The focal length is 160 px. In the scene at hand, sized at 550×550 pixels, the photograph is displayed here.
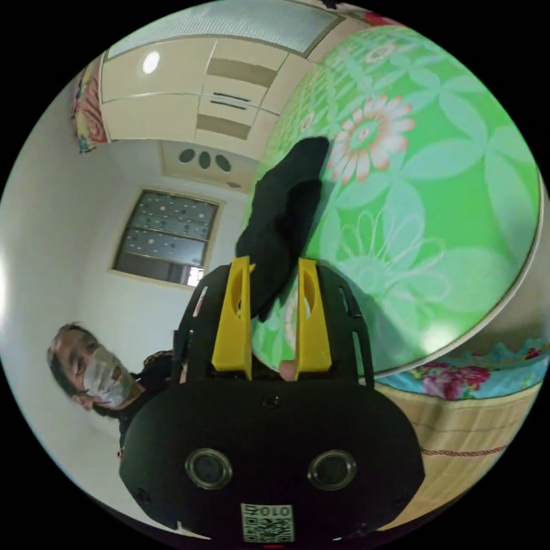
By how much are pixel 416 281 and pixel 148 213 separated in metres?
3.067

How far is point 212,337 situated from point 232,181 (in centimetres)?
286.9

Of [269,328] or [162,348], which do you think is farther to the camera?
[162,348]

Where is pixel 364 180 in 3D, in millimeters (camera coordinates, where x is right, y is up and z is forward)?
(86, 96, 121)

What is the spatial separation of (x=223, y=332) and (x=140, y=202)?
320.2cm

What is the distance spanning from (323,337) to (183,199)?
3.020 metres

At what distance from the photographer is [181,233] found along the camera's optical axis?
86.33 inches

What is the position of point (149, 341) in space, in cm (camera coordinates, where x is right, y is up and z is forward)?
(-175.2, -85.5, 174.6)

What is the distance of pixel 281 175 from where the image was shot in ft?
0.797

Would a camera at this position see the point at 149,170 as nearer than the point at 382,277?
No

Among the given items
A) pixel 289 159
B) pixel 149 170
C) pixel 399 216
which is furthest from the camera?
pixel 149 170

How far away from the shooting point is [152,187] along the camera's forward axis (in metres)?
1.986

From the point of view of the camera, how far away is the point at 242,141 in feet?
3.217

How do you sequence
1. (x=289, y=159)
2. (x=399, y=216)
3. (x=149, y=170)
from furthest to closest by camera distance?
1. (x=149, y=170)
2. (x=289, y=159)
3. (x=399, y=216)

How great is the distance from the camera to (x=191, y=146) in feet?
5.130

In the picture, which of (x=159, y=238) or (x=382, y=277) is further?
(x=159, y=238)

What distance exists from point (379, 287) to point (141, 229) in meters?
2.951

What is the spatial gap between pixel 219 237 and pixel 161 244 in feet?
3.061

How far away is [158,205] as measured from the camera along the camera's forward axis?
2.065m

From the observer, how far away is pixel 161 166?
1.784m

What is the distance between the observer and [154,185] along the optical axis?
1.998 metres

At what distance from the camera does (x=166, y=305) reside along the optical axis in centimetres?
194.3

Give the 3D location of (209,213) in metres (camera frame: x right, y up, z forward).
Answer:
(-1.078, 1.118, 2.389)
